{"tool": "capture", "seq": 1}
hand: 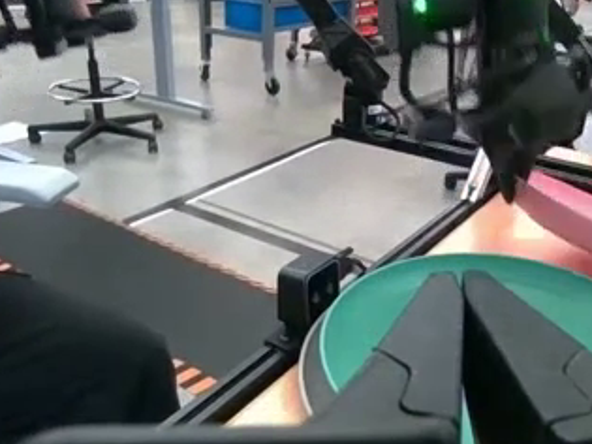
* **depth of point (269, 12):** 485cm
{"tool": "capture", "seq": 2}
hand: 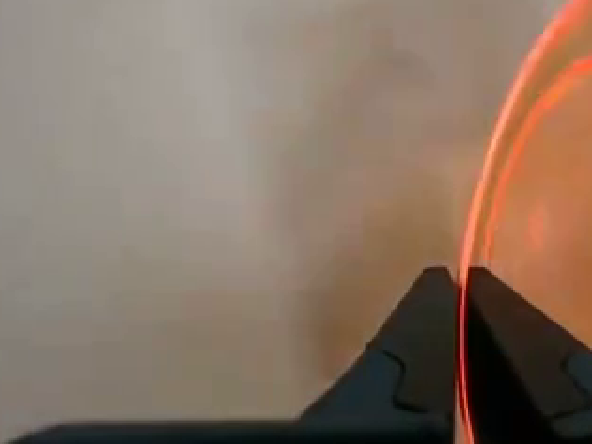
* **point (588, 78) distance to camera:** 17cm
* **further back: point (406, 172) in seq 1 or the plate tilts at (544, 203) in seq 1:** point (406, 172) in seq 1
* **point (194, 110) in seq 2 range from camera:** 16cm
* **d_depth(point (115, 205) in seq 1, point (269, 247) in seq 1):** 39cm
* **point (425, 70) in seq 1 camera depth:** 45cm
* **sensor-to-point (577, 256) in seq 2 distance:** 16cm
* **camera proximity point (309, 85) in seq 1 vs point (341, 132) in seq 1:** point (341, 132) in seq 1
